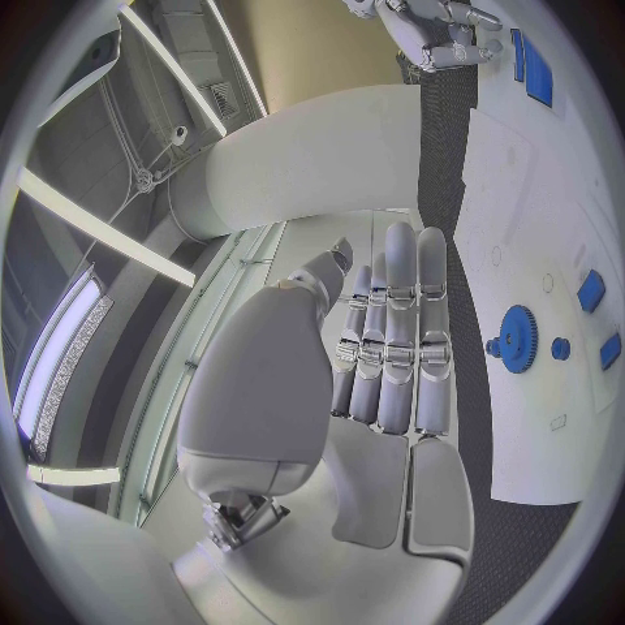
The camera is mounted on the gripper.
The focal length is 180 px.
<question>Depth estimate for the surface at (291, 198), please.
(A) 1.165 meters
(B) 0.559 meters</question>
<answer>(A)</answer>
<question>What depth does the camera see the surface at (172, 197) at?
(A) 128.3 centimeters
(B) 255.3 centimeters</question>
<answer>(A)</answer>
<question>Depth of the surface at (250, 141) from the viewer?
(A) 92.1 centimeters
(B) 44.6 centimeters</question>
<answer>(A)</answer>
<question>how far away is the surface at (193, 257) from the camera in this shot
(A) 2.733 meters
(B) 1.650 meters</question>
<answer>(B)</answer>
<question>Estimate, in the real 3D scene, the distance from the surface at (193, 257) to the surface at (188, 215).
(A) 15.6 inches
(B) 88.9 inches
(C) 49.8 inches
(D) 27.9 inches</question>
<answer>(A)</answer>
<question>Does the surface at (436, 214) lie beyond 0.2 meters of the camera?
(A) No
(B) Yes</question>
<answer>(B)</answer>
